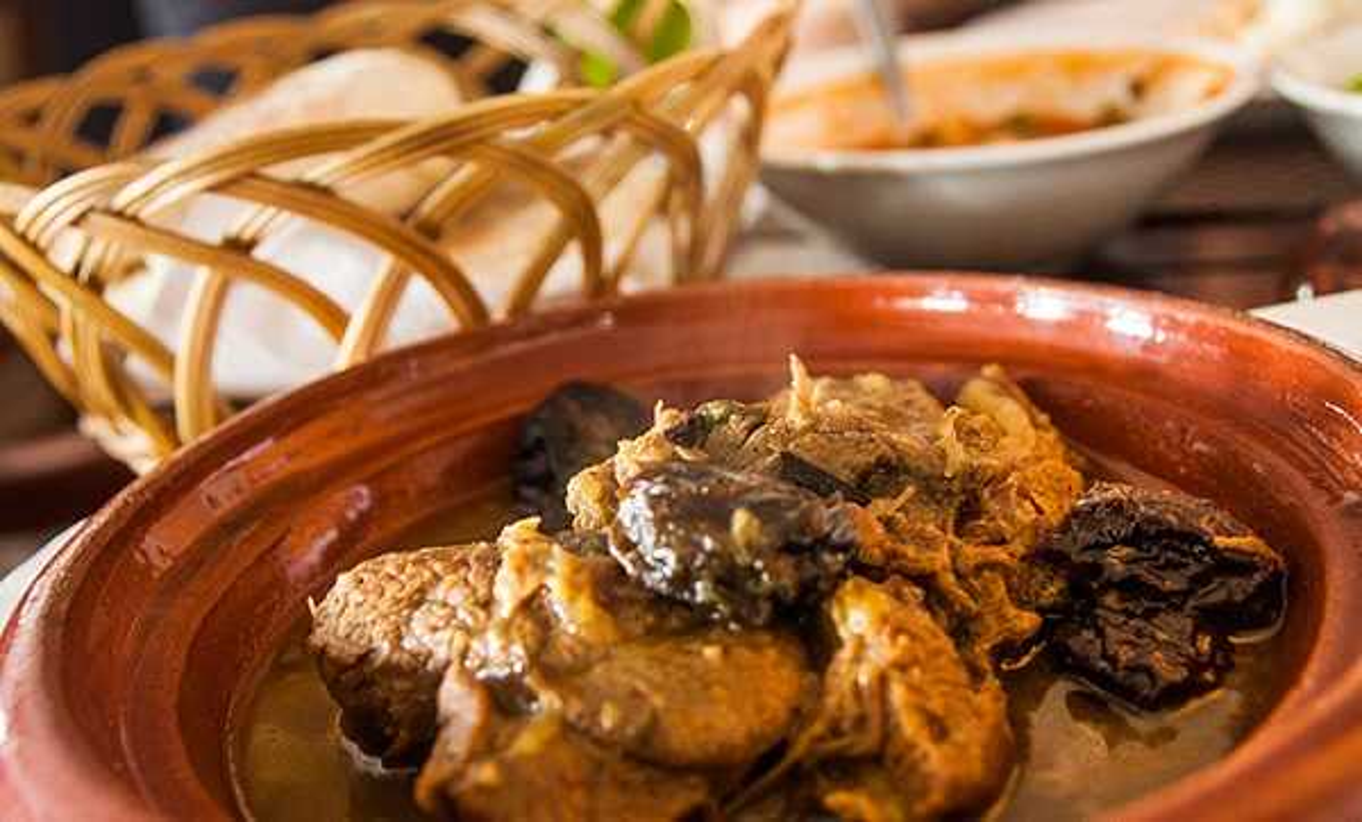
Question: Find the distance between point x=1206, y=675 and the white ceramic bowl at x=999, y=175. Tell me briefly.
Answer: Best guess: 0.279m.

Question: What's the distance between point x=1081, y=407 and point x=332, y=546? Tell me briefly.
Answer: Straight line: 0.190m.

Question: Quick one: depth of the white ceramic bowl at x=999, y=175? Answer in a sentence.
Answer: I'd estimate 0.711m.

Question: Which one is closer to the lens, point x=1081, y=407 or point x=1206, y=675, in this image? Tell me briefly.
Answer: Closer: point x=1206, y=675

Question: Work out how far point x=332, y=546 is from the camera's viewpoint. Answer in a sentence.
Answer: Point x=332, y=546 sits about 0.544m away.

